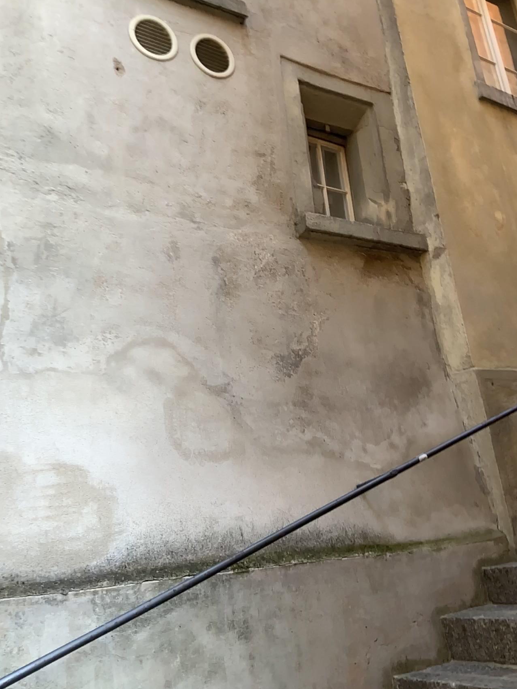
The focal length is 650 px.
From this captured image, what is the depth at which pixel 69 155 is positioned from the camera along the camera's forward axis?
9.04 feet

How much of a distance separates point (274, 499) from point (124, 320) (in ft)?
3.09

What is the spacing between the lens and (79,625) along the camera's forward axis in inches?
79.3

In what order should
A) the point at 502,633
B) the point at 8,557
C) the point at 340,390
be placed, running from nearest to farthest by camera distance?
the point at 8,557, the point at 502,633, the point at 340,390

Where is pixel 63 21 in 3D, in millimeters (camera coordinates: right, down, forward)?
(-881, -1461, 2923)

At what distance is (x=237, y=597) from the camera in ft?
7.57

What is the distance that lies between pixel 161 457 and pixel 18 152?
1364mm

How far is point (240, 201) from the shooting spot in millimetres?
3184

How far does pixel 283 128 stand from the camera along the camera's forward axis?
11.3 ft

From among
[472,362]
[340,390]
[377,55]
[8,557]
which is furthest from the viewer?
[377,55]

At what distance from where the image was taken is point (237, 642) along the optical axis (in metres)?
2.24

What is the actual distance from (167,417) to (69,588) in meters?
0.73

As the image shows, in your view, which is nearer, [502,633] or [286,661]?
[286,661]

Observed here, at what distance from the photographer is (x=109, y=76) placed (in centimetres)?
298

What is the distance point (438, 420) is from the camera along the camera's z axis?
3.19 meters

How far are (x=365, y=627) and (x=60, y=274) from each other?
71.1 inches

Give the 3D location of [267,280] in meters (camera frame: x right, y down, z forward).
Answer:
(0.04, -0.30, 3.10)

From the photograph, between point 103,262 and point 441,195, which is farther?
point 441,195

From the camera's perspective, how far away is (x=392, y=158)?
12.6 ft

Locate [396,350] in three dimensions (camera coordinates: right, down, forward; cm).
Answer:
(70, 3, 331)

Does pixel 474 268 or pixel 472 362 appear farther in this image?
pixel 474 268

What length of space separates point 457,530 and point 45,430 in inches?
72.2

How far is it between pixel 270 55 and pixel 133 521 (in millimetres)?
2605
